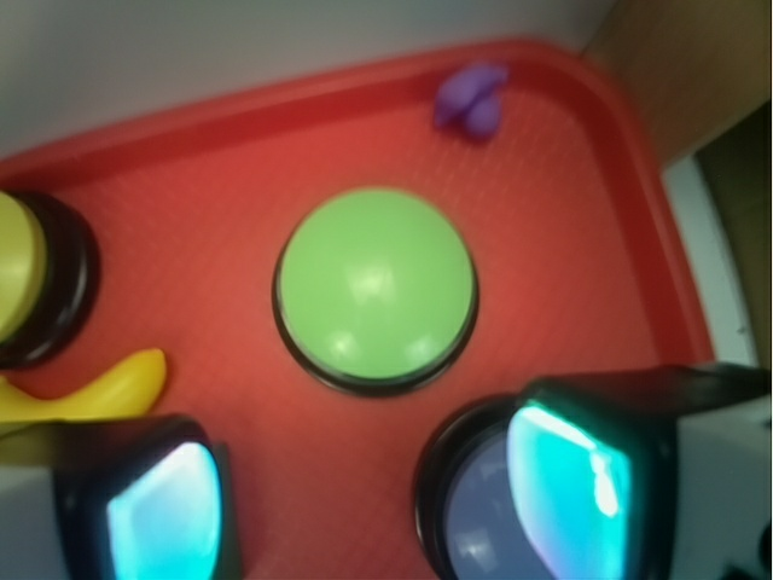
How wide is the green button located at <376, 286> where the fingers would close on it, in centimetres?

7.4

What's the camera's distance to the blue button located at <483, 520>, in centimetres?

13.4

